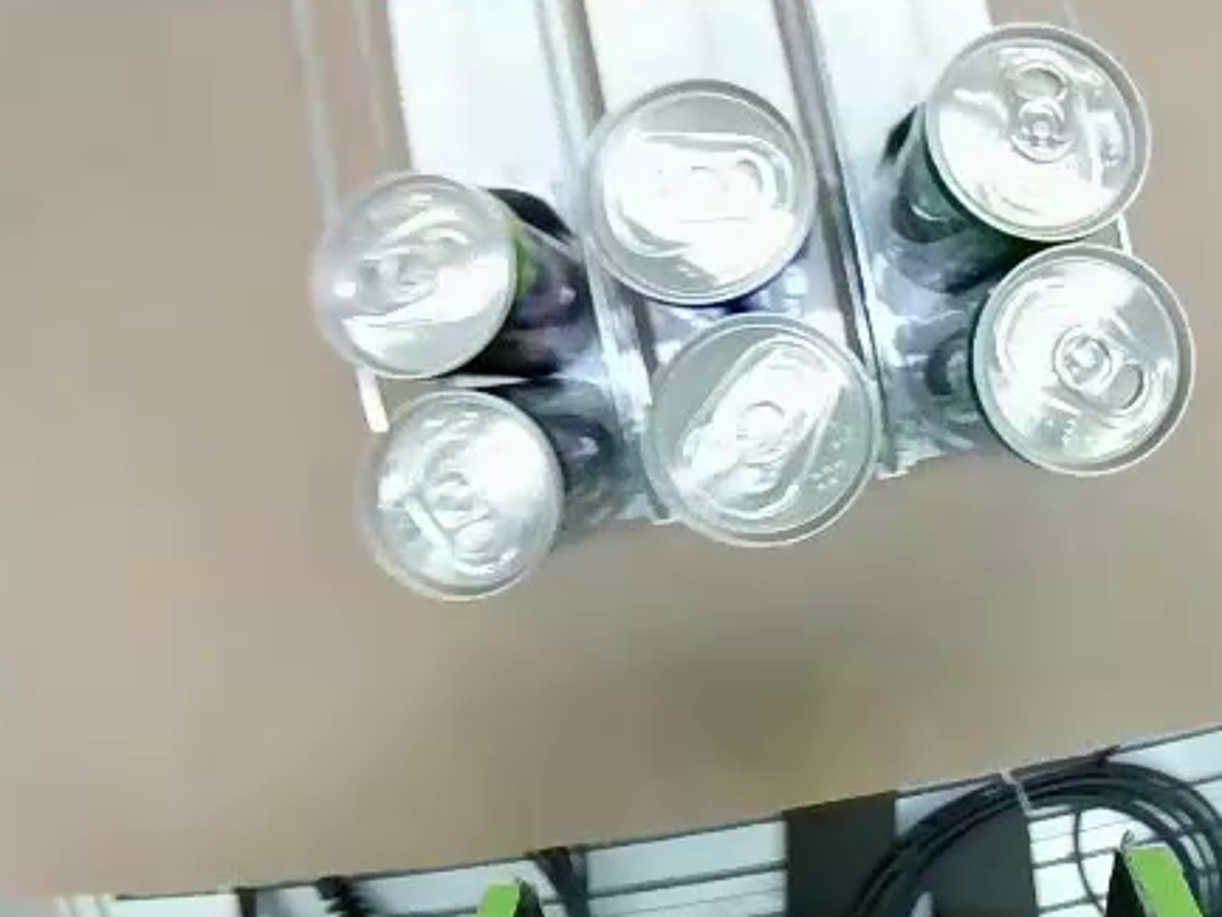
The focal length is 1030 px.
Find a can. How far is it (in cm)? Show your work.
Pixel: (763, 441)
Edge pixels: (738, 542), (790, 319)
Apparent size = √((790 - 738)² + (542 - 319)²) = 229 px
Actual size ≈ 5.0 cm
Depth = focal length × actual size / apparent size = 1030 × 5.0 / 229 = 22.5 cm
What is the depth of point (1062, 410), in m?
0.216
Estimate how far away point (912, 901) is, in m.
0.539
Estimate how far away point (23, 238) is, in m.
0.347
